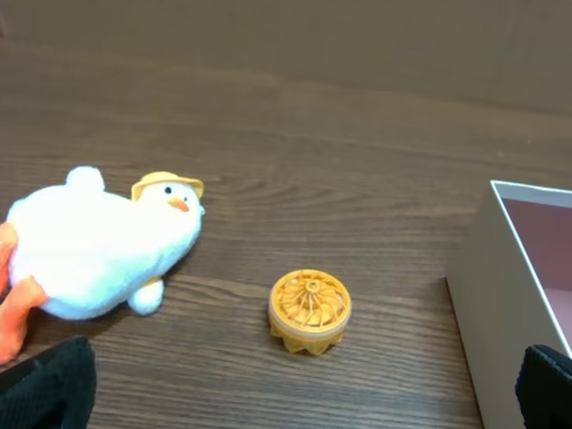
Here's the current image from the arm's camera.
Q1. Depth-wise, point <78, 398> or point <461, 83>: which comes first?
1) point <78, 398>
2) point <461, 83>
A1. 1)

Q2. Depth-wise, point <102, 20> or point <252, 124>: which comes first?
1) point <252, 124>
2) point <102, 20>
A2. 1)

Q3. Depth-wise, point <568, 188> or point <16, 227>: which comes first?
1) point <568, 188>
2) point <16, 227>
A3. 2)

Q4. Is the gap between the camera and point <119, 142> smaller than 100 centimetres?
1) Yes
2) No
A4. 1)

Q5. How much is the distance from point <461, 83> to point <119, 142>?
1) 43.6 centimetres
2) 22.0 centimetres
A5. 1)

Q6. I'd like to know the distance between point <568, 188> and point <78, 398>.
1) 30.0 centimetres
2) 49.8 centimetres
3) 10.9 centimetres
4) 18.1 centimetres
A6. 2)

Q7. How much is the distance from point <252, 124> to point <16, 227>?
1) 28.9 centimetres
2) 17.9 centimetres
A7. 1)

